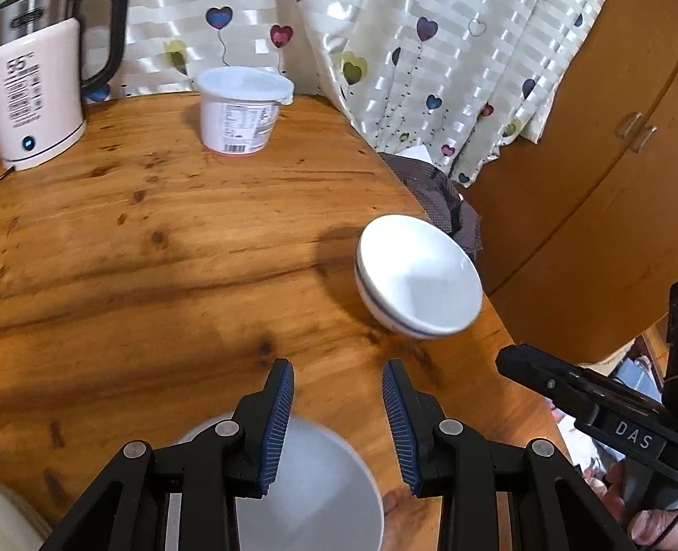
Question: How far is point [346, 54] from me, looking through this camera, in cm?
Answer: 53.6 cm

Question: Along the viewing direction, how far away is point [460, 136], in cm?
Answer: 80.6 cm

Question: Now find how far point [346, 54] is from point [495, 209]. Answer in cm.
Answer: 66.7 cm

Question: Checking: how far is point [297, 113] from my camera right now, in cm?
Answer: 47.9 cm

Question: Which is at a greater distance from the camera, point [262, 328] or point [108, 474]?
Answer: point [262, 328]

